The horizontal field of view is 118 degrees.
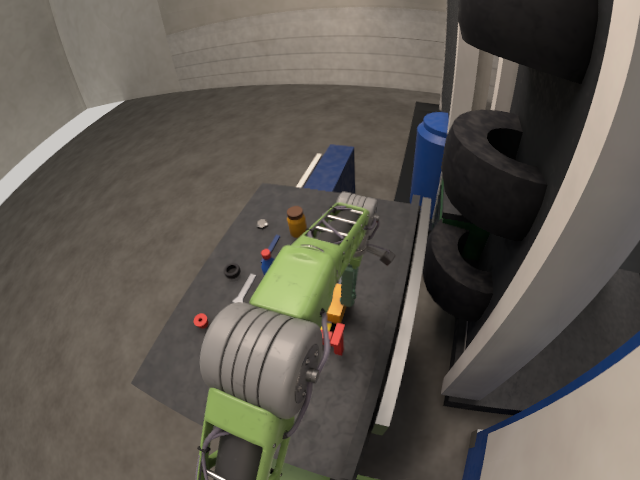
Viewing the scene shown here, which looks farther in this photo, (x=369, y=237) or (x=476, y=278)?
(x=476, y=278)

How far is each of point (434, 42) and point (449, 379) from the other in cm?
466.3

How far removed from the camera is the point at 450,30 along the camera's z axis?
85.17 inches

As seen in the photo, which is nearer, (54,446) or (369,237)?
(369,237)

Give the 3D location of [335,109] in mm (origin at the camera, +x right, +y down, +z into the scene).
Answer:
(224, -1883, 4214)

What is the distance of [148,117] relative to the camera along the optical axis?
519.4 centimetres

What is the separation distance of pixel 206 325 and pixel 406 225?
0.813 meters

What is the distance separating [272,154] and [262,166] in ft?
0.833

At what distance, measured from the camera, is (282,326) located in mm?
292

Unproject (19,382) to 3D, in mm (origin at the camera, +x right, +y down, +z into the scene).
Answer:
(-2675, 1269, 1620)

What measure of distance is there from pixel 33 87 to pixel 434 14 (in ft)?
32.805

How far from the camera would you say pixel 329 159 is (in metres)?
2.269

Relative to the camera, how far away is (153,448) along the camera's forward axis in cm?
140.5

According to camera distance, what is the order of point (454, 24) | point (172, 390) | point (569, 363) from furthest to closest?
1. point (454, 24)
2. point (569, 363)
3. point (172, 390)

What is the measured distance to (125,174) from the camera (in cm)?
367.3

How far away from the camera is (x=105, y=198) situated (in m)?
3.329

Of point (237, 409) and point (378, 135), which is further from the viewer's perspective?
point (378, 135)

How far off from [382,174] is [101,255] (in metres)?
2.973

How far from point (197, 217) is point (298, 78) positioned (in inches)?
144.04

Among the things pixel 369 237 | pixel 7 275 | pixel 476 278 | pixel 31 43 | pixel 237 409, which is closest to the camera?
pixel 237 409

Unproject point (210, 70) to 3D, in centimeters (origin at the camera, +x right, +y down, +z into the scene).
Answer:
(-225.6, -349.3, 547.7)

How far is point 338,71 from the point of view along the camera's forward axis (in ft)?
15.787

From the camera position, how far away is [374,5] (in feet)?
12.402
